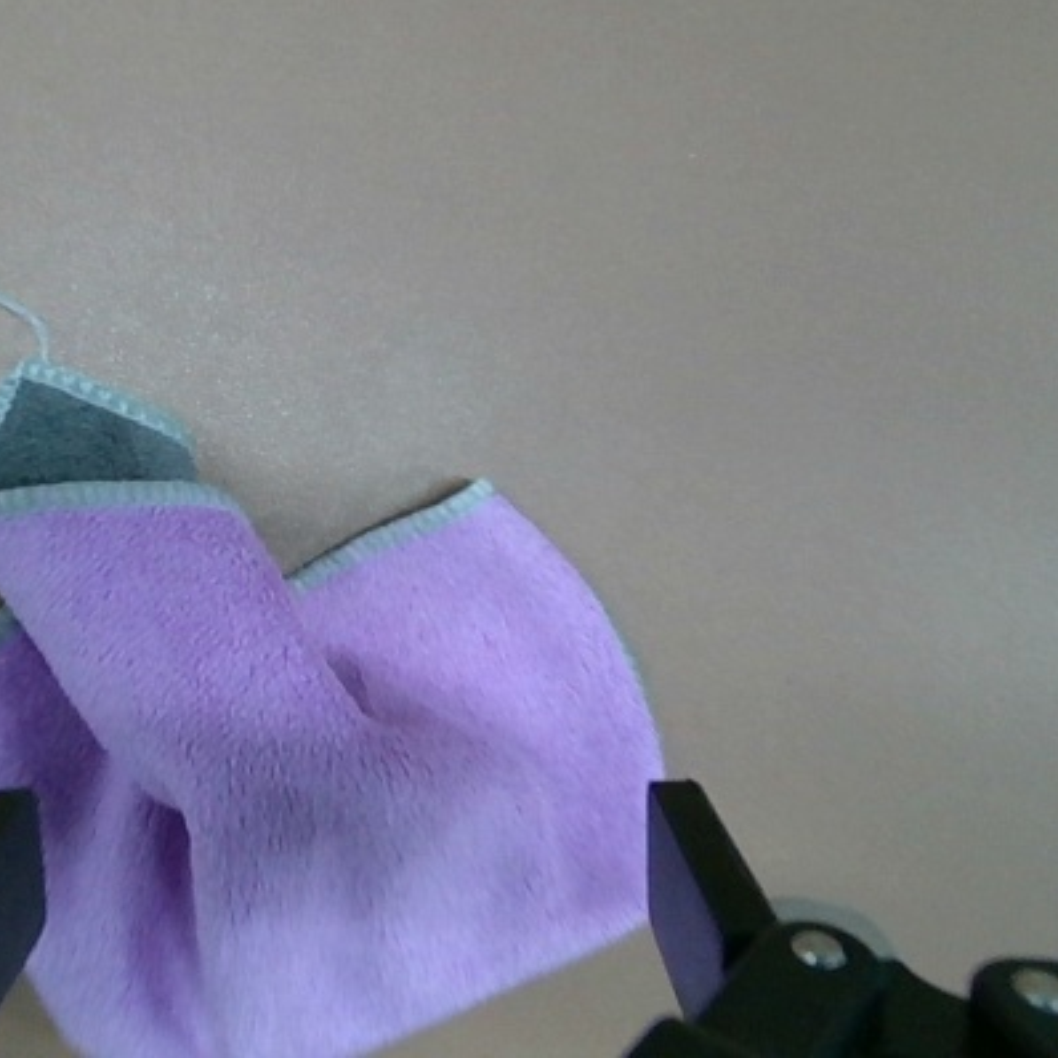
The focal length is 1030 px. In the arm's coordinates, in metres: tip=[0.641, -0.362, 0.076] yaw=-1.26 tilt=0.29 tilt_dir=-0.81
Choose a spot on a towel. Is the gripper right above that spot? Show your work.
Towel: pixel (291, 793)
Where the gripper would land: (293, 710)
Offset right in the picture ≈ 0.000 m
Offset up in the picture ≈ -0.017 m
Picture right, in the arm's axes = (cos(yaw), sin(yaw)) = (cos(-1.26), sin(-1.26)) = (0.306, -0.952)
Picture up, in the arm's axes = (-sin(yaw), cos(yaw)) = (0.952, 0.306)
Move = offset right · picture right + offset up · picture up = 0.000 · (0.306, -0.952) + (-0.017) · (0.952, 0.306) = (-0.016, -0.005) m
New position = tip + move = (0.641, -0.362) + (-0.016, -0.005) = (0.625, -0.367) m
Distance to move = √((-0.016)² + (-0.005)²) = 0.017 m
Lined up (within 0.02 m)? 0.017 < 0.02, so yes
